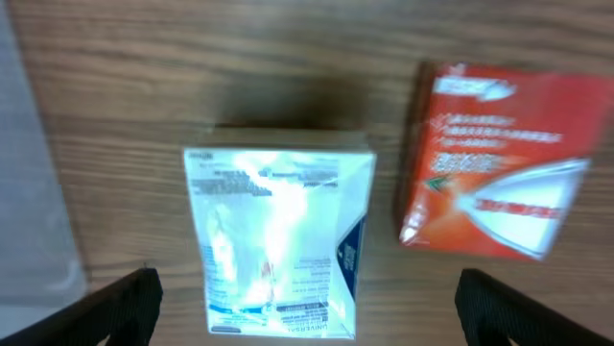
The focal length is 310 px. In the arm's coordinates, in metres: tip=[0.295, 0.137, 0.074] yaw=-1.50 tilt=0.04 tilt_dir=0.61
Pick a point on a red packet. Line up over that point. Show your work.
Red packet: at (514, 123)
Where the gripper would land: (306, 221)
Gap right in the image ≈ 0.085 m
Gap up in the image ≈ 0.038 m
Image right, in the arm's axes = (cos(yaw), sin(yaw)) = (cos(-1.50), sin(-1.50)) = (0.071, -0.997)
Image up, in the arm's axes = (-sin(yaw), cos(yaw)) = (0.997, 0.071)
Move = gap right × image right + gap up × image up = 0.085 × (0.071, -0.997) + 0.038 × (0.997, 0.071) = (0.044, -0.082) m
Target = tip + move = (0.295, 0.137) + (0.044, -0.082) = (0.339, 0.055) m
Distance to move = √(0.044² + (-0.082)²) = 0.093 m
Lined up already (within 0.02 m)? 0.093 ≥ 0.02, so no
